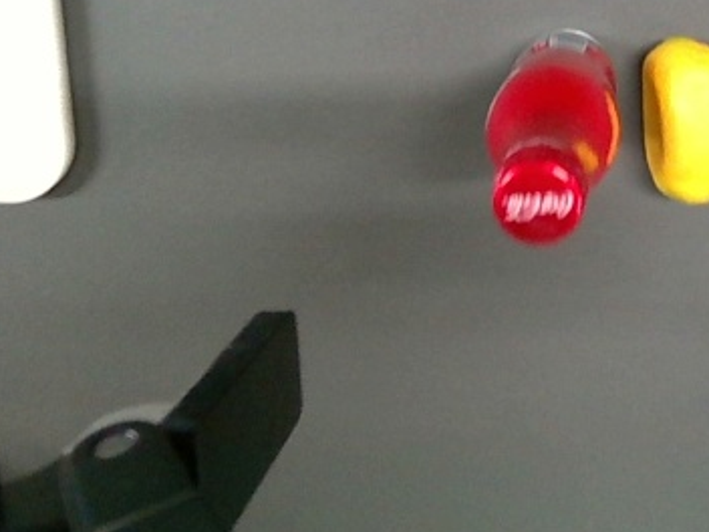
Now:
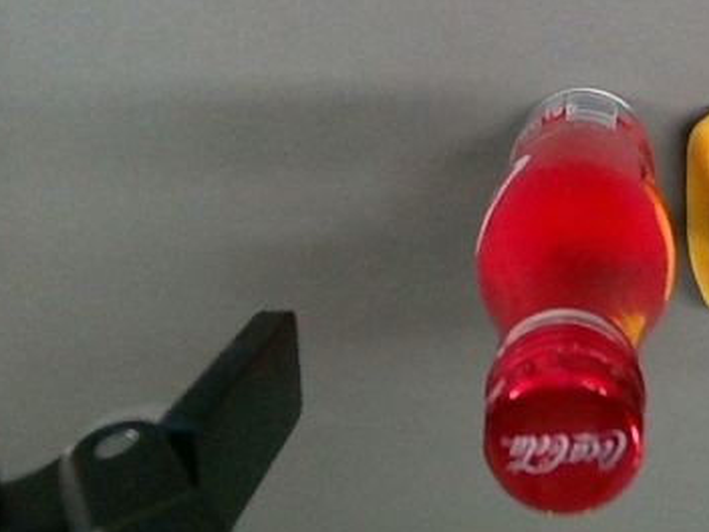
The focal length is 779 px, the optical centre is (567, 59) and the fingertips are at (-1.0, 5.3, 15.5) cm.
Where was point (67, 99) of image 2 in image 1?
[172, 45]
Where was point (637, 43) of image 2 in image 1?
out of view
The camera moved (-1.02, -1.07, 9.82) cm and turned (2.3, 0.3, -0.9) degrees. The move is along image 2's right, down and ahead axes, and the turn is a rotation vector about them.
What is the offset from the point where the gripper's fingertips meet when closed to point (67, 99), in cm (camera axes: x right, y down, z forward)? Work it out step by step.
In image 1: (172, 45)
Lens distortion: small
Corrected for the turn = (172, 45) rotated by (-2.3, -0.3, 0.9) degrees = (167, 70)
Parallax in x = 167 - 67 = 100 px
Pixels from centre = 167 - 567 = -400 px
Depth = (focal length * move right - pixels from centre * move ahead) / parallax = (779 * (-1.02) - (-400) * 9.82) / 100 = (-794.58 - (-3928)) / 100 = 3133.42 / 100 = 31.3 cm
Right of the camera ≈ -20.3 cm
Down from the camera ≈ 1.7 cm
From the fingertips = (right, down, depth) - fingertips = (-20.3, 1.7, 31.3) - (-1.0, 5.3, 15.5) = (-19.3, -3.6, 15.8) cm
Between the fingers? no
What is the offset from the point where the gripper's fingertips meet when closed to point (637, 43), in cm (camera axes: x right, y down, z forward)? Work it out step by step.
In image 1: out of view, so can't triangulate
Depth ≈ 30.2 cm
Right of the camera = (x - centre x) * depth / focal length = (637 - 567) * 30.2 / 779 = 2.7 cm
Down from the camera = (y - centre y) * depth / focal length = (43 - 59) * 30.2 / 779 = -0.6 cm
From the fingertips = (right, down, depth) - fingertips = (2.7, -0.6, 30.2) - (-1.0, 5.3, 15.5) = (3.7, -5.9, 14.7) cm
Between the fingers? no
